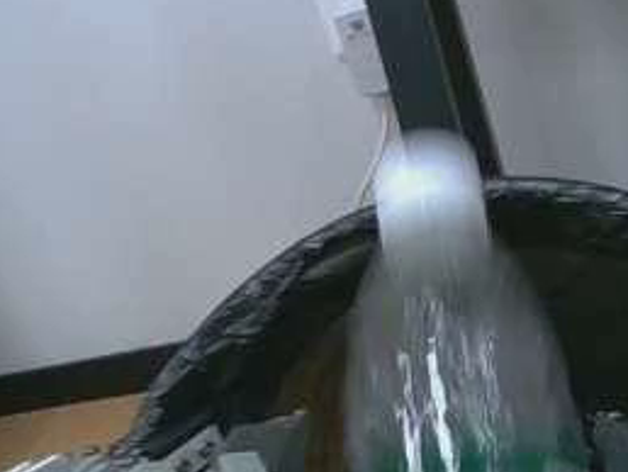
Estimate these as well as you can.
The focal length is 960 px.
[INFO] dist the point at (195, 103) to the point at (88, 256) (millimeters): 251
[INFO] the point at (27, 164) to the point at (3, 380) dist (millimeters): 322
[INFO] sensor-to-point at (195, 103) distance (millimeters): 1021
[INFO] Distance (the point at (91, 276), the point at (453, 18)) (millimeters): 585
[INFO] the point at (27, 164) range from camera (millimeters): 1106
